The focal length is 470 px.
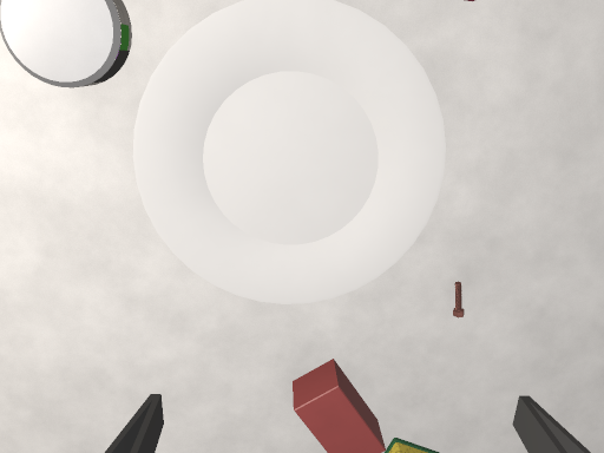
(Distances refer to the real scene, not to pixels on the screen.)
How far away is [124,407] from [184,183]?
0.25 meters

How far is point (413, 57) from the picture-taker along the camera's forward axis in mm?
370

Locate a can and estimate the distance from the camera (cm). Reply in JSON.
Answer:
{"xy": [67, 39], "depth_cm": 33.6}

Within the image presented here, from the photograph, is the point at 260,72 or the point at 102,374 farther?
the point at 102,374

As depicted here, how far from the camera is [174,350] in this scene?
1.519 ft

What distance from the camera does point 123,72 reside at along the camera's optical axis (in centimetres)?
37.7

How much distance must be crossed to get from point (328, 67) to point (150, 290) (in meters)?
0.26

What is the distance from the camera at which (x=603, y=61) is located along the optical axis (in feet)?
1.28

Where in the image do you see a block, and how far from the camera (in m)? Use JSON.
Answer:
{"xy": [336, 412], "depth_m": 0.442}

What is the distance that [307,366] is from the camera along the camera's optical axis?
0.48 meters

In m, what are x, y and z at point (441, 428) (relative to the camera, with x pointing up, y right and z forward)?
(-0.218, 0.151, 0.509)

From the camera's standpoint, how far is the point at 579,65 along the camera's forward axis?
0.39m

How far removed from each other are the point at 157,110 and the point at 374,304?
26.3cm

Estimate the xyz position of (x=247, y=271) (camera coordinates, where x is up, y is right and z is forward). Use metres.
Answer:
(-0.041, -0.050, 0.426)

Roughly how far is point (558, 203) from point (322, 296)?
0.23 m

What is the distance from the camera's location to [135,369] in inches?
18.43

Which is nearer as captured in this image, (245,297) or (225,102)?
(225,102)

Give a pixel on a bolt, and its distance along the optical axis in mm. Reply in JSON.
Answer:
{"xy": [458, 308], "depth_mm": 454}

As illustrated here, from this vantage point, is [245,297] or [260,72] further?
[245,297]

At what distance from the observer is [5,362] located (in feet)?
1.51
